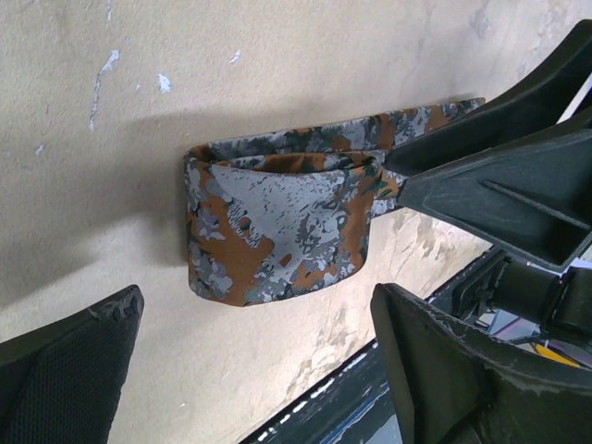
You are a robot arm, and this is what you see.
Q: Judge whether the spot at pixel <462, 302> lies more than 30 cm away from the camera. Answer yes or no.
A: yes
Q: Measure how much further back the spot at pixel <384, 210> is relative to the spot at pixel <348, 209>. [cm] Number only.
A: 11.1
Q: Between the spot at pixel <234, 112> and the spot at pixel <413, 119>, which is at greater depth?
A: spot at pixel <413, 119>
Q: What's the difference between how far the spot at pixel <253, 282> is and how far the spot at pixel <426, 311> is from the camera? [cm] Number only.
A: 4.9
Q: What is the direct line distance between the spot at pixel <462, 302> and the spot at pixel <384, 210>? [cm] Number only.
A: 22.1
